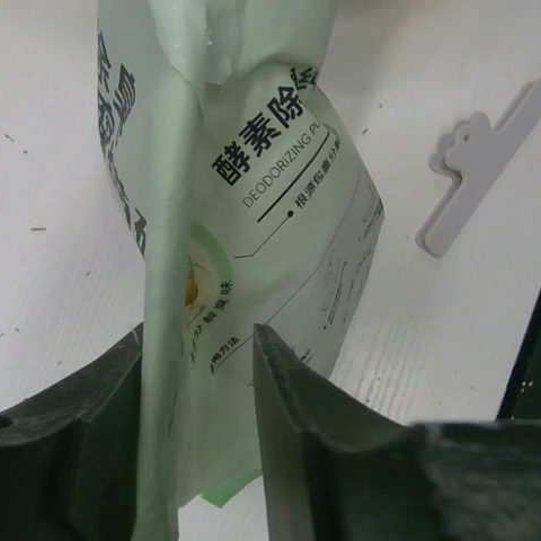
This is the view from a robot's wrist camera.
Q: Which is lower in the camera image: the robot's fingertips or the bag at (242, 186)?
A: the robot's fingertips
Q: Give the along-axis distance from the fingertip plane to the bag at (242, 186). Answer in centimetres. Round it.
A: ~5 centimetres
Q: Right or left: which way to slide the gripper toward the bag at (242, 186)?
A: right
